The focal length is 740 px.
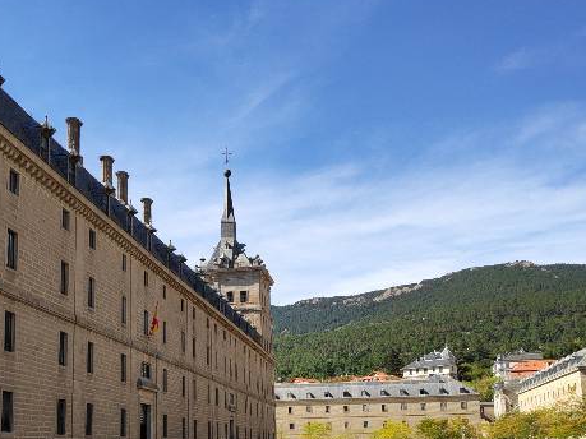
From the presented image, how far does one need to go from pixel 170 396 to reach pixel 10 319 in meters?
20.6

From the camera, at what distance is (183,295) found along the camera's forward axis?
171ft

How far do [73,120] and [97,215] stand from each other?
581 centimetres

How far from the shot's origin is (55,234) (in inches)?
1264

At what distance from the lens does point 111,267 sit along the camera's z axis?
38.6 meters

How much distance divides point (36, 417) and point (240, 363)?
42.5 meters

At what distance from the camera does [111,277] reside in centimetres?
3850

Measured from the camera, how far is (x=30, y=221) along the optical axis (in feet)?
98.0

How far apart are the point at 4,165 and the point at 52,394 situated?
9872 millimetres

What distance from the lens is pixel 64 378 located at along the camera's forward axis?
3150cm

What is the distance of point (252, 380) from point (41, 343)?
47.6 meters

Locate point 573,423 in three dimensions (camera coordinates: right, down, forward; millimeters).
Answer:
(25777, 18935, 69767)

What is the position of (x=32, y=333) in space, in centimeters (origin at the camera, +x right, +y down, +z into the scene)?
(-1063, 463, 2889)

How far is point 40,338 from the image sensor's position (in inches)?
1160

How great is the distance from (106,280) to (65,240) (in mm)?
5107

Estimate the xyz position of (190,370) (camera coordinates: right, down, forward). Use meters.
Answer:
(-7.32, 10.84, 51.68)

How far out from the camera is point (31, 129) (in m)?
33.1

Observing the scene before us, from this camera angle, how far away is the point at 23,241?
29.1 metres
